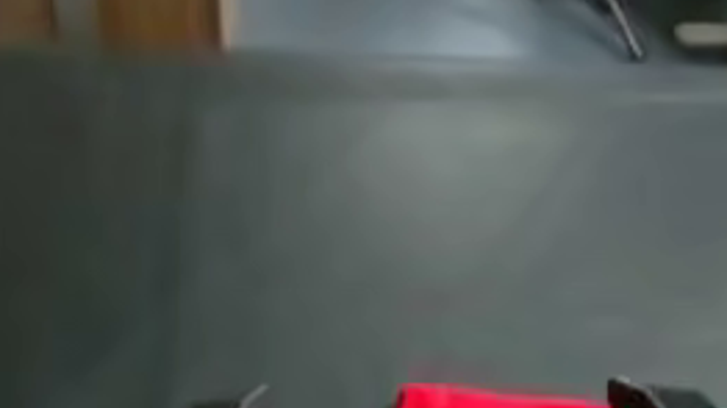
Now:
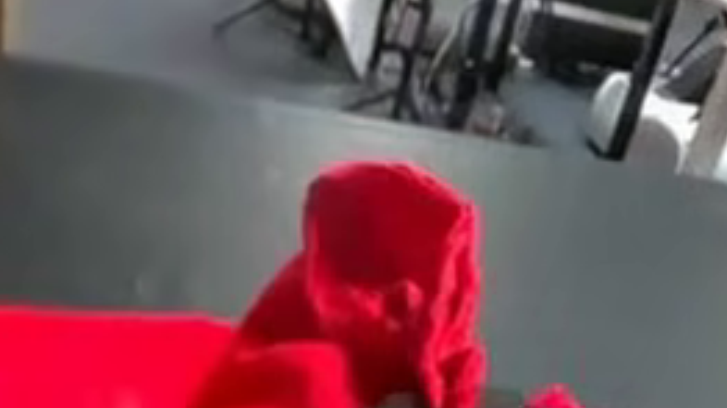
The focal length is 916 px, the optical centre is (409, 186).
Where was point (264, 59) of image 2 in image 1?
out of view
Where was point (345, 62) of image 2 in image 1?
out of view
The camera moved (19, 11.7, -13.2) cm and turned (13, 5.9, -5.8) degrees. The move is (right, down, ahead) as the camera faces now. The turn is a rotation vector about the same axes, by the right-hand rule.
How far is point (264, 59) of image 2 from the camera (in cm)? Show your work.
Match in image 1: out of view, so can't triangulate
Depth by eye ≈ 321.8 cm
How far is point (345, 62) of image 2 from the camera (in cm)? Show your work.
Match in image 1: out of view, so can't triangulate
Depth by eye ≈ 338.3 cm
